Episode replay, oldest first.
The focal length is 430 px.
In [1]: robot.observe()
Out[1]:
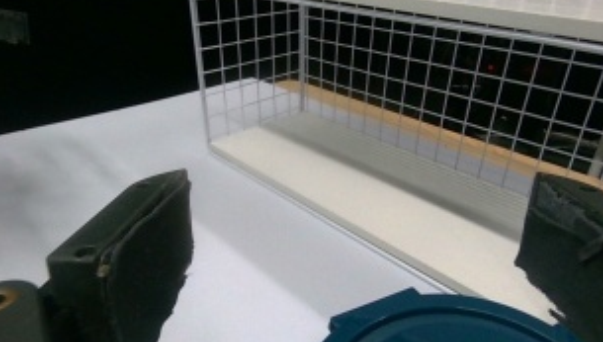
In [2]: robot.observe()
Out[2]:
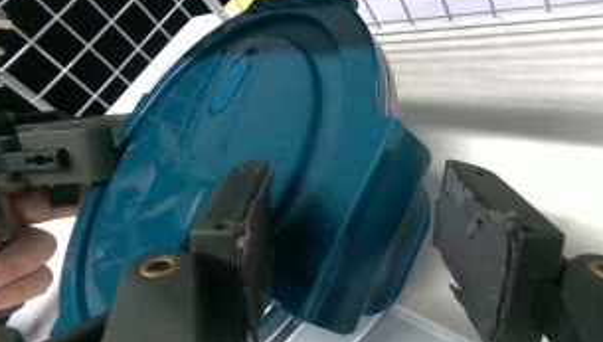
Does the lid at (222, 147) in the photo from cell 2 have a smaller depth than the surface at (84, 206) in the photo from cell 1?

Yes.

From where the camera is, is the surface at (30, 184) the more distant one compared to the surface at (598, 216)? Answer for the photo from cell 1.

Yes.

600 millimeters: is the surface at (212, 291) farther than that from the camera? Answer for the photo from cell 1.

No.

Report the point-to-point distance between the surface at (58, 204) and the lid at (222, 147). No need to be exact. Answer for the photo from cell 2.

132 millimeters.

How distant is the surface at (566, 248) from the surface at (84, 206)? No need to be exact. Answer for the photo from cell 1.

424 millimeters.

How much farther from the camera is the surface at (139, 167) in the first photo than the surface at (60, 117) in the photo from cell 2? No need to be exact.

230 millimeters.

